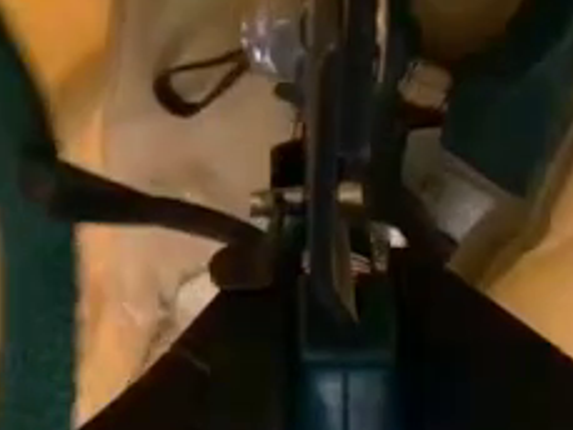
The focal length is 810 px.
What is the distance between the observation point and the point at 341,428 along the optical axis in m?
0.087

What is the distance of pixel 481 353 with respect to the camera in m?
0.077

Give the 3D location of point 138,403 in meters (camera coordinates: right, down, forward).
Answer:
(-0.012, 0.015, 0.067)

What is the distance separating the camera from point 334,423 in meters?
0.086

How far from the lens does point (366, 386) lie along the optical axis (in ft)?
0.279

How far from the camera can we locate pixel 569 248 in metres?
0.159

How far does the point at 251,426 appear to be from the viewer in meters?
0.064

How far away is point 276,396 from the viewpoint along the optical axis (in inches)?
2.80

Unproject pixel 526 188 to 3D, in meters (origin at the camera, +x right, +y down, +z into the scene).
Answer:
(0.045, -0.005, 0.153)

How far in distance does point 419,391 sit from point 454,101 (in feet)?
0.232

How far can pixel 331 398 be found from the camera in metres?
0.085

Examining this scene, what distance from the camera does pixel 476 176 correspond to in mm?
150

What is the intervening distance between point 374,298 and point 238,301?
1.5 centimetres

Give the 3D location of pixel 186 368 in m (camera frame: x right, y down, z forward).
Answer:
(-0.009, 0.013, 0.073)
